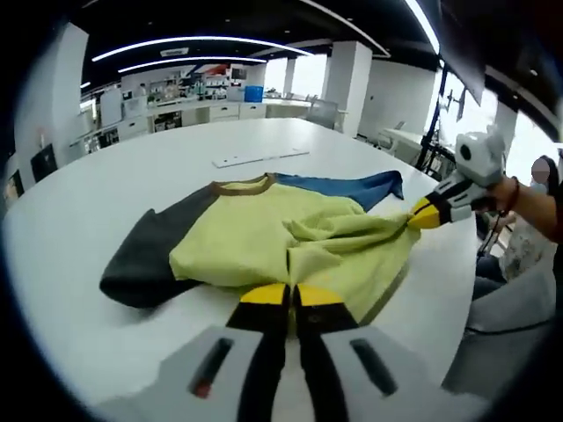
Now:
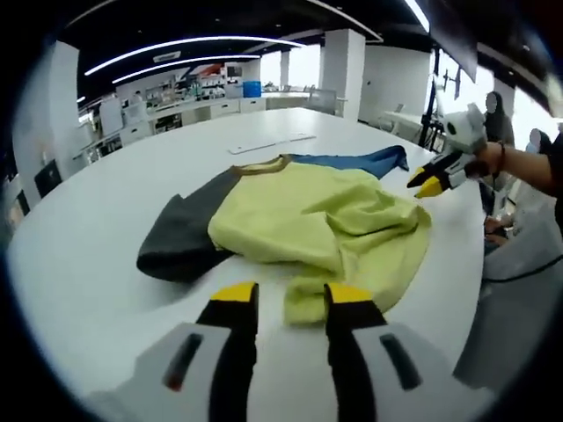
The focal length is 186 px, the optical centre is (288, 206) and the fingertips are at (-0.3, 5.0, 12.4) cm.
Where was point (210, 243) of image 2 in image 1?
[171, 273]
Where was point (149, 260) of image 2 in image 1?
[111, 285]
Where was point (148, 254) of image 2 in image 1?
[111, 278]
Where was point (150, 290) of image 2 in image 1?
[114, 311]
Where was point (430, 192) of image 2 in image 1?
[426, 223]
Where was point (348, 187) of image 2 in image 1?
[332, 217]
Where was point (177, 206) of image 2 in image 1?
[149, 221]
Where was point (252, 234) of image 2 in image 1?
[223, 262]
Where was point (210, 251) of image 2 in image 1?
[174, 278]
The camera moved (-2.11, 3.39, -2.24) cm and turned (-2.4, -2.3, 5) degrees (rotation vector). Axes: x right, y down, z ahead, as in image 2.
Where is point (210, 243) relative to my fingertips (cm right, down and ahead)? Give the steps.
Same point in image 1: (171, 273)
Lens distortion: too large to triangulate
Estimated depth: about 19.8 cm
Right of the camera: about -9.0 cm
Down from the camera: about 4.3 cm
From the fingertips = (right, down, depth) - fingertips = (-9.0, 4.3, 19.8) - (-0.3, 5.0, 12.4) = (-8.7, -0.7, 7.4) cm
Would the fingertips close on that exact spot? no
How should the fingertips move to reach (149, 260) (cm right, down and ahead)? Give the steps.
Same point in image 1: (111, 285)
Lens distortion: too large to triangulate
Estimated depth: about 13.9 cm
Right of the camera: about -13.8 cm
Down from the camera: about 5.3 cm
From the fingertips = (right, down, depth) - fingertips = (-13.8, 5.3, 13.9) - (-0.3, 5.0, 12.4) = (-13.5, 0.3, 1.5) cm
Would the fingertips close on that exact spot? no
